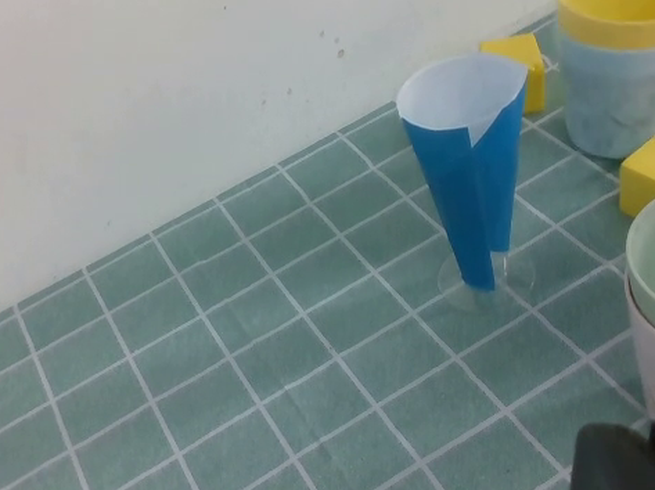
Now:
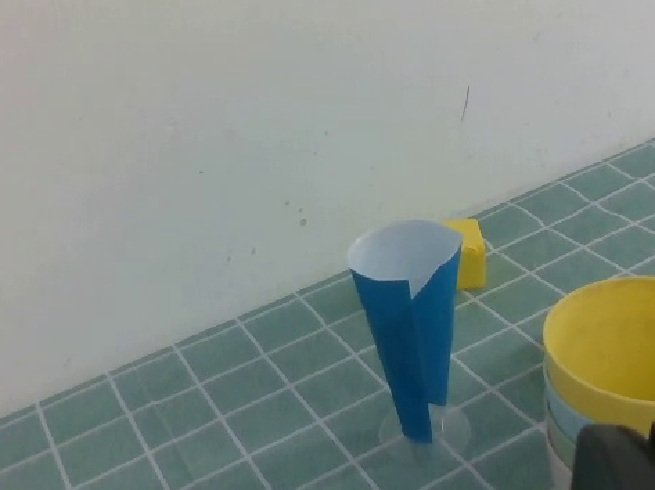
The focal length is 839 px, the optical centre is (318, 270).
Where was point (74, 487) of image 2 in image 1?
[132, 353]
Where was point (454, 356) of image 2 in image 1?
[516, 194]
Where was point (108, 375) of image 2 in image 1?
[152, 235]
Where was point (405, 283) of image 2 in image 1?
[464, 130]
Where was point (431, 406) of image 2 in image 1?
[493, 253]
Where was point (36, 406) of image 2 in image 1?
[83, 271]
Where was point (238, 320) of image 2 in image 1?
[280, 167]
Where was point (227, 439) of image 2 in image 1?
[281, 296]
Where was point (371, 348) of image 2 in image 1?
[424, 188]
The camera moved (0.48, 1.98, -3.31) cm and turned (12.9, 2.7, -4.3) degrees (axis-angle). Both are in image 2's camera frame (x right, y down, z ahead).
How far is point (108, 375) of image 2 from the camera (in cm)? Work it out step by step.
In image 1: (152, 235)
Lens distortion: small
Corrected for the turn = (152, 235) rotated by (-12.9, -2.7, 4.3) degrees = (104, 412)
Parallax in y = 412 − 375 = 37 px
Pixels from centre = 412 − 270 = 142 px
Depth = (focal length × move down − pixels from centre × move ahead) ÷ parallax = (839 × 1.98 − 142 × (-3.31)) ÷ 37 = (1661.22 − (-470.02)) ÷ 37 = 2131.24 ÷ 37 = 57.6 cm
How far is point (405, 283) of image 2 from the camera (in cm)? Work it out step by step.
In image 1: (464, 130)
Lens distortion: small
Corrected for the turn = (464, 130) rotated by (-12.9, -2.7, 4.3) degrees = (425, 330)
Parallax in y = 330 − 283 = 47 px
Pixels from centre = 330 − 270 = 60 px
Depth = (focal length × move down − pixels from centre × move ahead) ÷ parallax = (839 × 1.98 − 60 × (-3.31)) ÷ 47 = (1661.22 − (-198.6)) ÷ 47 = 1859.82 ÷ 47 = 39.6 cm
